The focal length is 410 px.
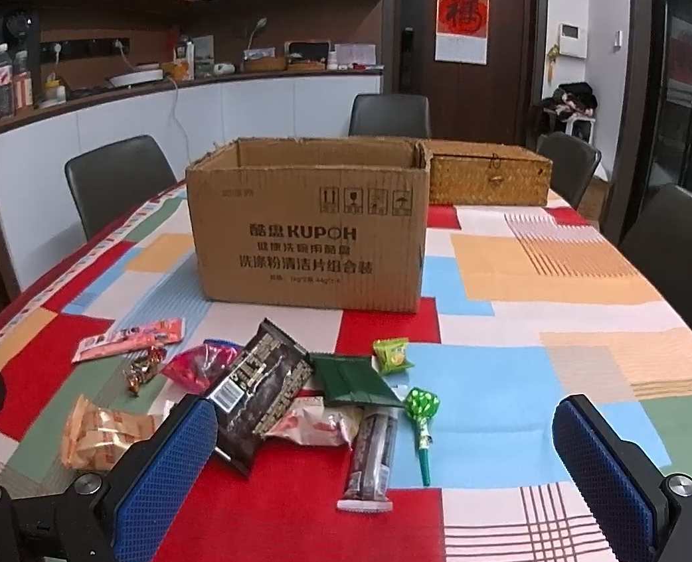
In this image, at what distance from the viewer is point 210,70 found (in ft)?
6.821

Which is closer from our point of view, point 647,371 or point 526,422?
point 526,422

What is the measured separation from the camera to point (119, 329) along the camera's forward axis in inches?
15.42

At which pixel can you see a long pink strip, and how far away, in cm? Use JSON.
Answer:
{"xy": [131, 340], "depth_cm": 36.0}

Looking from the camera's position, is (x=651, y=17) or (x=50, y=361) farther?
(x=651, y=17)

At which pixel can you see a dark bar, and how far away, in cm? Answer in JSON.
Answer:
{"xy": [373, 456], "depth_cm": 24.2}

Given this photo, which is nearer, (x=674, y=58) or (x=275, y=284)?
(x=275, y=284)

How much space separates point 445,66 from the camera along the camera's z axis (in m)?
2.282

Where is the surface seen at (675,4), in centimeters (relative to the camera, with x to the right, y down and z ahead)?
(142.9, -125.0, 105.2)

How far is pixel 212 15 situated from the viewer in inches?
82.16

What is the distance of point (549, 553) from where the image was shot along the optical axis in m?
0.179

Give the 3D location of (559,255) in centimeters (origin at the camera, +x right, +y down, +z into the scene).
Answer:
(30.0, -3.5, 52.2)

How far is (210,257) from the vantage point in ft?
1.331

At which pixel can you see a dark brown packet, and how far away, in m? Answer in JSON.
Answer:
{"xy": [260, 389], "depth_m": 0.286}

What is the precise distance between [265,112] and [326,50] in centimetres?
52.0

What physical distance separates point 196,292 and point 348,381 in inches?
9.88

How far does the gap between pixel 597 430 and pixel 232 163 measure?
47.5 centimetres

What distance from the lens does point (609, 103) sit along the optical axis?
1701mm

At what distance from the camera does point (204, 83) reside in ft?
6.044

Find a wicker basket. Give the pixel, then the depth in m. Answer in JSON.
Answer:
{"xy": [489, 174], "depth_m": 0.688}

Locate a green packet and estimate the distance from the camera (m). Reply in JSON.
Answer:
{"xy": [356, 379], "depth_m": 0.293}

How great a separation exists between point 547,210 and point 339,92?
1.631 m

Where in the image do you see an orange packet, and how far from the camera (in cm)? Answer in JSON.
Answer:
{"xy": [104, 432], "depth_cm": 22.3}
